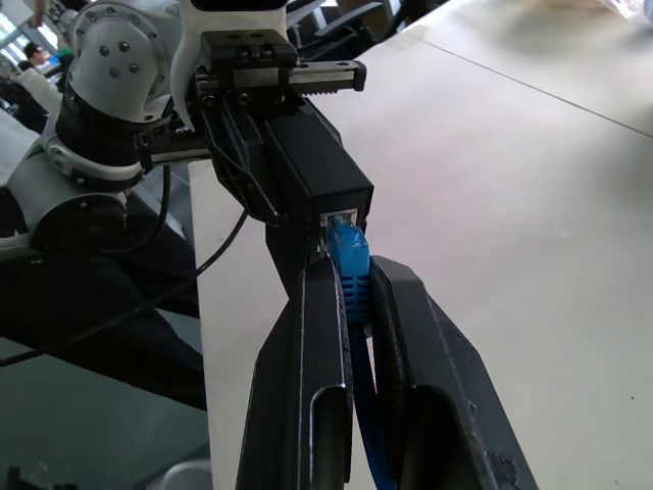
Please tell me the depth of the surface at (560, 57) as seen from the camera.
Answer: roughly 43.4 cm
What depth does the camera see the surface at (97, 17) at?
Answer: roughly 19.2 cm
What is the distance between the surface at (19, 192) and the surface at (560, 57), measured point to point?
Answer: roughly 51.6 cm
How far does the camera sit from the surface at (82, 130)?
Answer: roughly 23.4 cm
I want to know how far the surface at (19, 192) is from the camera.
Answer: roughly 25.1 cm
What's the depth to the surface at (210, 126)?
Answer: roughly 13.9 cm
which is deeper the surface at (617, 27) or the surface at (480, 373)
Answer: the surface at (617, 27)
